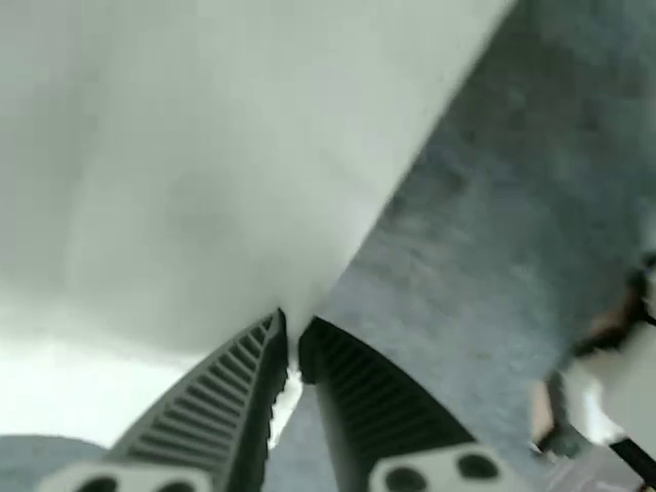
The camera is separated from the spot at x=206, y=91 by 10.3 centimetres.
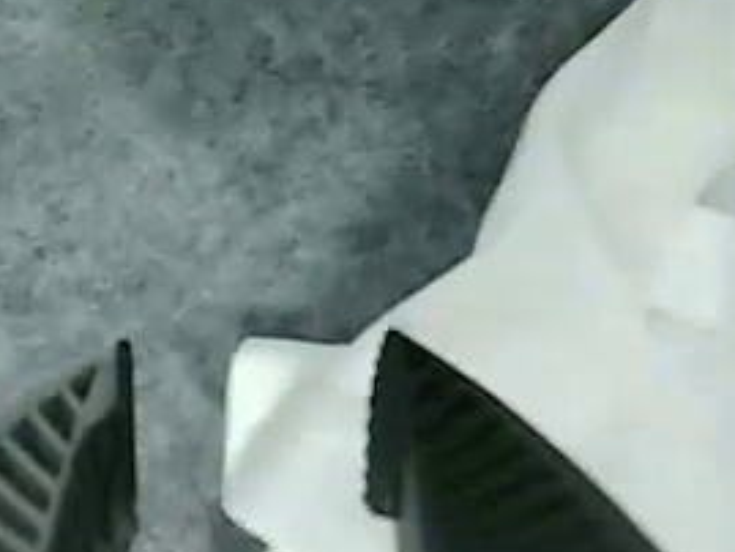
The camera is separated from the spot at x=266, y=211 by 16.0 centimetres.
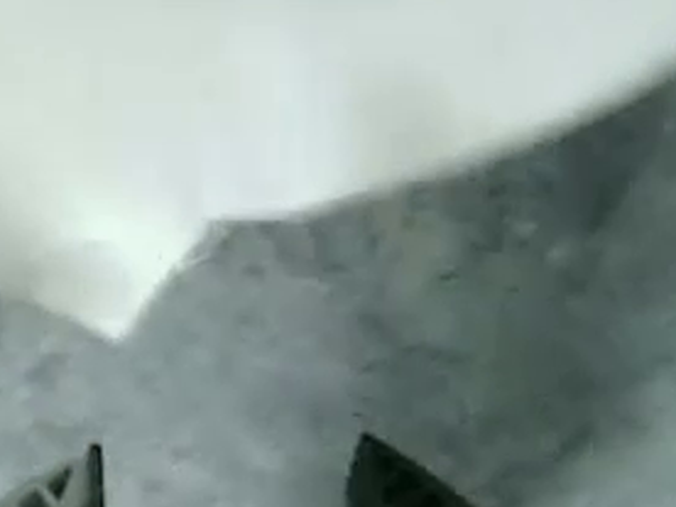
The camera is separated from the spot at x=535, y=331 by 19.1 centimetres.
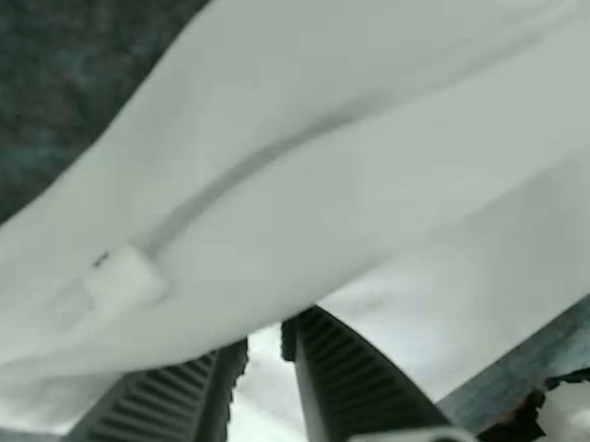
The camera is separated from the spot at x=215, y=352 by 13.1 centimetres.
